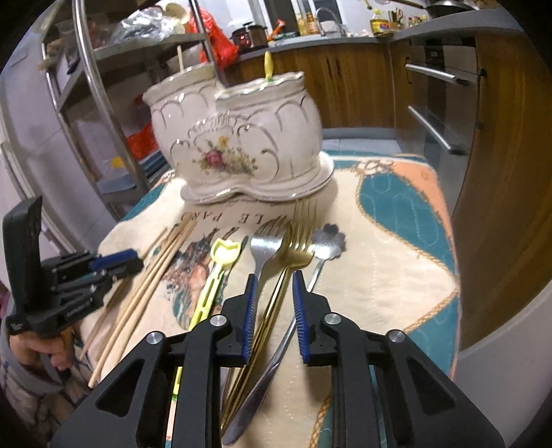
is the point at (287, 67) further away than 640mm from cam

Yes

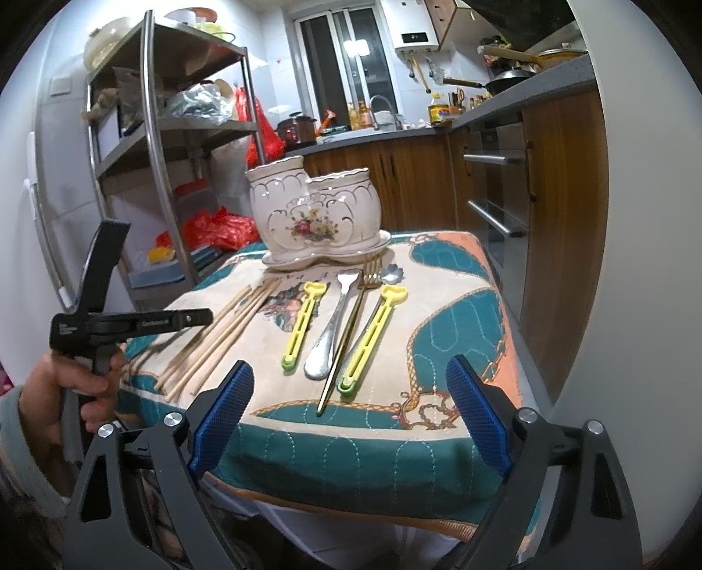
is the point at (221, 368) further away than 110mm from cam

Yes

